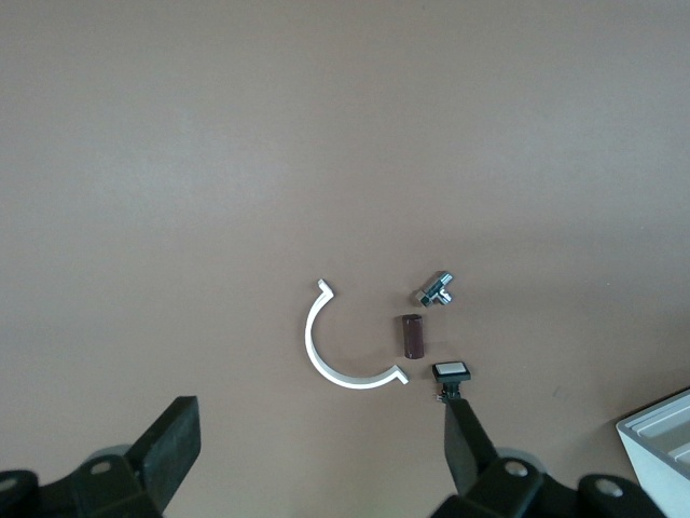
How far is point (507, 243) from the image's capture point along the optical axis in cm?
62.0

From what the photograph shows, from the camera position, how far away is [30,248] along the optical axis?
599 mm

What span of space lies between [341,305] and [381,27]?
1.295 ft

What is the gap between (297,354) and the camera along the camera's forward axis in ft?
2.083

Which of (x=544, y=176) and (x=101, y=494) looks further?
(x=544, y=176)

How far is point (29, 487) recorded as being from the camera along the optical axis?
9.6 centimetres

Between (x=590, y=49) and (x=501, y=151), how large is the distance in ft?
0.606

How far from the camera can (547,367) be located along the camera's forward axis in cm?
65.1

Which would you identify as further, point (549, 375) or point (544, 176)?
point (549, 375)

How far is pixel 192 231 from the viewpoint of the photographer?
0.603m

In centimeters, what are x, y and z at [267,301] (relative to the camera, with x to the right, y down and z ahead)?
(-12.0, 5.7, 62.2)

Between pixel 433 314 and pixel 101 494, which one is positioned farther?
pixel 433 314

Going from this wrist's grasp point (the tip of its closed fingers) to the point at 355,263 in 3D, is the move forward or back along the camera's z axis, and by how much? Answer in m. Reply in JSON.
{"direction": "forward", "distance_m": 0.453}

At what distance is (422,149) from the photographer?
0.595 meters

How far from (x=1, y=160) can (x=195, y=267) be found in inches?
11.92

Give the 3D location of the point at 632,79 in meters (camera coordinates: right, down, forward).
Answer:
(0.405, -0.262, 0.590)

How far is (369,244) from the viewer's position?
0.613 meters

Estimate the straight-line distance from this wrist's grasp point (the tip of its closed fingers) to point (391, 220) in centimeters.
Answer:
46.8

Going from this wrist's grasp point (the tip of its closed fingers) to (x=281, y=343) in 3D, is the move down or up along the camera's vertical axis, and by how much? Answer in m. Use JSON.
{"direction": "down", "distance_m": 0.059}

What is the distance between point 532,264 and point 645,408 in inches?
12.17

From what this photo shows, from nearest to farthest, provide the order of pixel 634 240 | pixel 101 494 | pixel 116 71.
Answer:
1. pixel 101 494
2. pixel 116 71
3. pixel 634 240

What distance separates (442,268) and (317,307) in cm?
19.4

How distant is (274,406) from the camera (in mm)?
646

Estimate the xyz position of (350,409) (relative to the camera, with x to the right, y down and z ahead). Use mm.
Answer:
(4, 227, 651)

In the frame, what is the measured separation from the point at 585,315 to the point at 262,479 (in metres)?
0.570

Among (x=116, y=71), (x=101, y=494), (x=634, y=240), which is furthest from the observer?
(x=634, y=240)

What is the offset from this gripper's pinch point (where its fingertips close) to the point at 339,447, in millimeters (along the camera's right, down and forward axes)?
(-4, 229, 496)
